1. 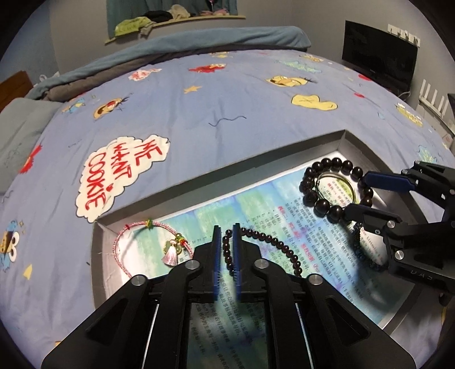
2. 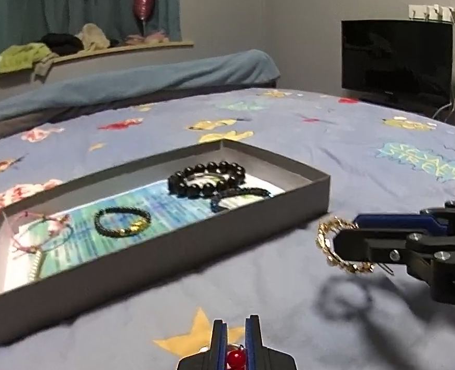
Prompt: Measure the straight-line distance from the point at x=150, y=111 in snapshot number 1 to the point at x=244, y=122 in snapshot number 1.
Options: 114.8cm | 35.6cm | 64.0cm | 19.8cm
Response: 19.8cm

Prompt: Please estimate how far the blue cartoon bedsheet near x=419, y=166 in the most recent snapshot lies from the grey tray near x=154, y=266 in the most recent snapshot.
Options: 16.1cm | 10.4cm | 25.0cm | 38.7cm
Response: 38.7cm

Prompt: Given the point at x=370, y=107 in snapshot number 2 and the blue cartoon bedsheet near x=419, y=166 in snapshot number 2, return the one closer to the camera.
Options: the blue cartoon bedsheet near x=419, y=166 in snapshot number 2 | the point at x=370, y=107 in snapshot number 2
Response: the blue cartoon bedsheet near x=419, y=166 in snapshot number 2

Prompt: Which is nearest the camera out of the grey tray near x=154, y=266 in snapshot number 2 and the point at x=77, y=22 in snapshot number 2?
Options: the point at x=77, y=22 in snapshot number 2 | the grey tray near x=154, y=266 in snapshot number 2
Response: the grey tray near x=154, y=266 in snapshot number 2

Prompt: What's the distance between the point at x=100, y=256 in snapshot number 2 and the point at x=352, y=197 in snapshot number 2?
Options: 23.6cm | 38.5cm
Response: 23.6cm

